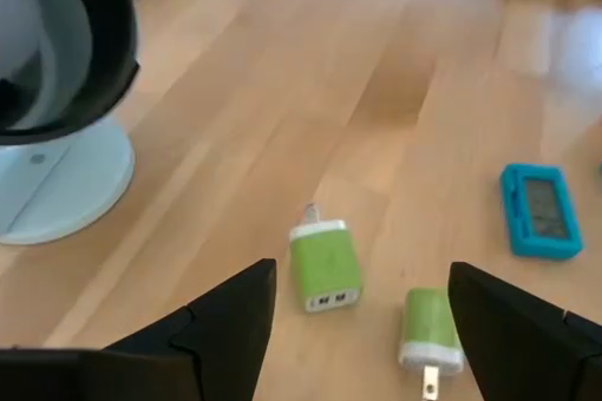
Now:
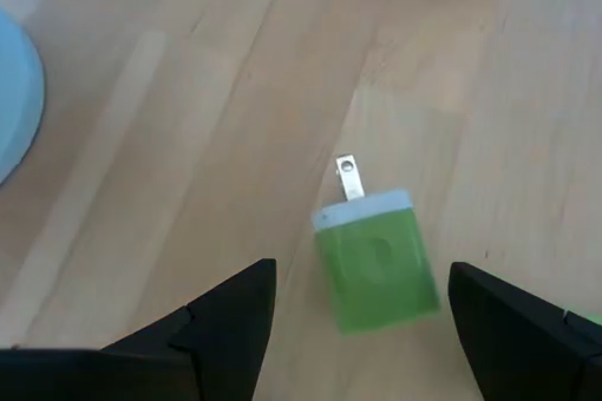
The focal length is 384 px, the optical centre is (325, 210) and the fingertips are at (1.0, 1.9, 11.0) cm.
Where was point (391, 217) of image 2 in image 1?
[335, 234]
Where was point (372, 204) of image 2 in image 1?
[324, 225]
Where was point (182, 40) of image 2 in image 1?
[220, 145]
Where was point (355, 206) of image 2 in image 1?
[314, 226]
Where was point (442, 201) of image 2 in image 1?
[374, 241]
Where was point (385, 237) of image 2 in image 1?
[331, 243]
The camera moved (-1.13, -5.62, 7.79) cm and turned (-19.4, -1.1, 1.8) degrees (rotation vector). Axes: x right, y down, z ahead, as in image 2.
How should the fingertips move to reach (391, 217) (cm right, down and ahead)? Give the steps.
Same point in image 1: (335, 234)
Lens distortion: small
With the camera's turn undone = (335, 234) rotated by (19.4, 1.1, -1.8) degrees = (342, 101)
Shift in y = 101 − 217 = -116 px
Pixels from centre = 101 − 210 = -109 px
Depth = (focal length × move down − pixels from centre × move ahead) ÷ shift = (384 × (-5.62) − (-109) × 7.79) ÷ (-116) = (-2158.08 − (-849.11)) ÷ (-116) = -1308.97 ÷ (-116) = 11.3 cm
Right of the camera = (x − centre x) × depth ÷ focal length = (391 − 325) × 11.3 ÷ 384 = 1.9 cm
Down from the camera = (y − centre y) × depth ÷ focal length = (217 − 210) × 11.3 ÷ 384 = 0.2 cm
Offset = (right, down, depth) − fingertips = (1.9, 0.2, 11.3) − (1.0, 1.9, 11.0) = (0.9, -1.7, 0.3) cm
Would the fingertips close on that exact spot? maybe
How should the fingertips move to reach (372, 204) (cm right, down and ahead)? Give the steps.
Same point in image 1: (324, 225)
Lens distortion: small
With the camera's turn undone = (324, 225) rotated by (19.4, 1.1, -1.8) degrees = (330, 91)
Shift in y = 91 − 204 = -113 px
Pixels from centre = 91 − 210 = -119 px
Depth = (focal length × move down − pixels from centre × move ahead) ÷ shift = (384 × (-5.62) − (-119) × 7.79) ÷ (-113) = (-2158.08 − (-927.01)) ÷ (-113) = -1231.07 ÷ (-113) = 10.9 cm
Right of the camera = (x − centre x) × depth ÷ focal length = (372 − 325) × 10.9 ÷ 384 = 1.3 cm
Down from the camera = (y − centre y) × depth ÷ focal length = (204 − 210) × 10.9 ÷ 384 = -0.2 cm
Offset = (right, down, depth) − fingertips = (1.3, -0.2, 10.9) − (1.0, 1.9, 11.0) = (0.3, -2.1, -0.1) cm
Would the fingertips close on that exact spot? no
